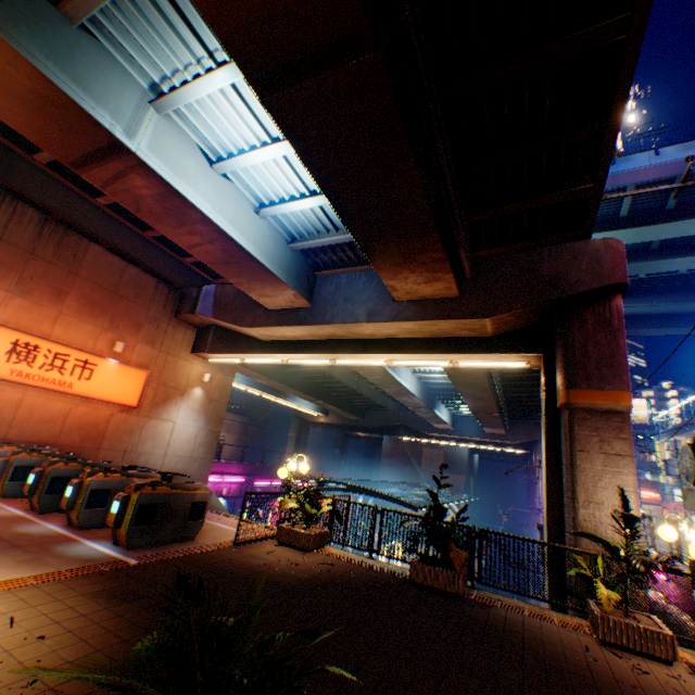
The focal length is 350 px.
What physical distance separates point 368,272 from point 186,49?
7.68 metres

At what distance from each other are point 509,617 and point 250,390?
31.7 metres

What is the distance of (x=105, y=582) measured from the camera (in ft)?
17.4

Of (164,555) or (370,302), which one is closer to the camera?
(164,555)

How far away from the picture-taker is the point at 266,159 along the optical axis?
8.44m

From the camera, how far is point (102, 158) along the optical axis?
750 centimetres

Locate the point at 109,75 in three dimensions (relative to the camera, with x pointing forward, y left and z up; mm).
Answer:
(6773, 4646, 5302)

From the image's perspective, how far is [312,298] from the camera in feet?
43.6

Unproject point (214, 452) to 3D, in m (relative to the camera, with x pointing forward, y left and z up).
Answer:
(18.69, 7.15, -5.64)

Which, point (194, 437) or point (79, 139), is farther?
point (194, 437)

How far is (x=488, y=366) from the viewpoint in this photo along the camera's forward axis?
40.6ft

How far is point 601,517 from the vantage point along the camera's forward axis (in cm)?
807

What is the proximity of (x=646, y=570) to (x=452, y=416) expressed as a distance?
114 feet

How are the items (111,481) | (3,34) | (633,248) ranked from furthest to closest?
(633,248)
(111,481)
(3,34)

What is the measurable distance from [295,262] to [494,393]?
17.9 meters

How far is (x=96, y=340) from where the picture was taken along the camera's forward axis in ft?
44.4

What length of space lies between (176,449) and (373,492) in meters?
11.9

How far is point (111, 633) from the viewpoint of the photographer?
159 inches

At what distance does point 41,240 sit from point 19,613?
1239cm

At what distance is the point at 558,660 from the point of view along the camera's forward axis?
16.7 ft

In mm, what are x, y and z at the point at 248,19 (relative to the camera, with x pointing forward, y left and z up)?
(4652, 1330, 4398)

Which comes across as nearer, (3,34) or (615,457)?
(3,34)

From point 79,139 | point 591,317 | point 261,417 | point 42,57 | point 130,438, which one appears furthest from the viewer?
point 261,417
